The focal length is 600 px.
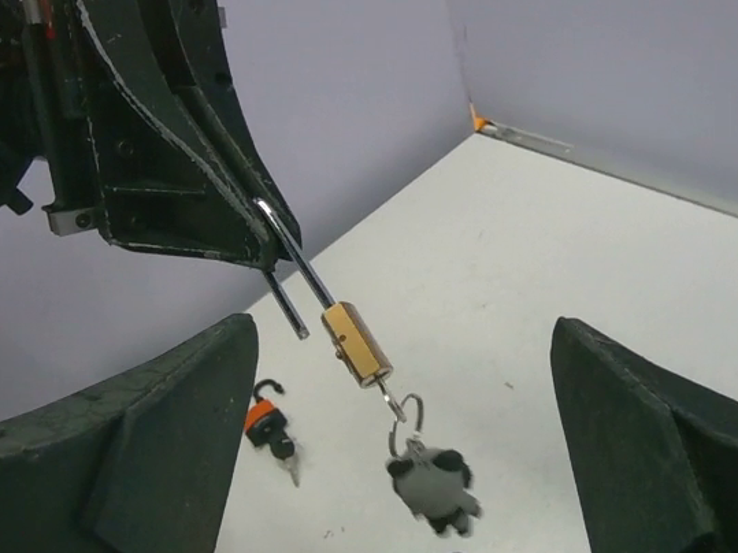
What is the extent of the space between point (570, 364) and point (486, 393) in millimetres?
533

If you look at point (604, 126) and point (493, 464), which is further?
point (604, 126)

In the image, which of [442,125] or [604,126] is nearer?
[604,126]

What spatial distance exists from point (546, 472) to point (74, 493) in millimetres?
553

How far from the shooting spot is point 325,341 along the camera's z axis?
2.572 ft

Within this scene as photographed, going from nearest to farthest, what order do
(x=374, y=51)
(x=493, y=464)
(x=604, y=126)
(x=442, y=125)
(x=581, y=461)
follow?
(x=581, y=461)
(x=493, y=464)
(x=604, y=126)
(x=374, y=51)
(x=442, y=125)

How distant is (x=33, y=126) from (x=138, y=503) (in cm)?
25.7

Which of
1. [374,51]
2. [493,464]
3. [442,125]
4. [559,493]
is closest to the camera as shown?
[559,493]

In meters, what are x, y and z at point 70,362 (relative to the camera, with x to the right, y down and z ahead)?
(-0.390, 0.111, 0.813)

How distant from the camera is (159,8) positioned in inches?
9.04

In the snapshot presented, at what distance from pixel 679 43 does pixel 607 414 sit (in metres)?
0.70

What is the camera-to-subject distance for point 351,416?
27.04 inches

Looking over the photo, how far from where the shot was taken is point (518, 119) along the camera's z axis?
0.98 meters

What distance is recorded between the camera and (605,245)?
2.424ft

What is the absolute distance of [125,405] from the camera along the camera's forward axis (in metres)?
0.09

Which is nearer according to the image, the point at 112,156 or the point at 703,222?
the point at 112,156

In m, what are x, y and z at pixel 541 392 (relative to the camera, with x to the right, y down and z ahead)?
(0.183, 0.122, 0.619)

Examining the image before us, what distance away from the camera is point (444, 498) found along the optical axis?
0.751 feet

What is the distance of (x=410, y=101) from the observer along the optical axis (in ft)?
3.17

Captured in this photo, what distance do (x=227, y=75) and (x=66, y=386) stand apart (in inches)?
28.12

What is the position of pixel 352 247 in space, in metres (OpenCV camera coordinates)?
(-0.022, -0.045, 0.907)

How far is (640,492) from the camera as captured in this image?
9.1 cm

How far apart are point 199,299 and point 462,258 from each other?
38.7 centimetres
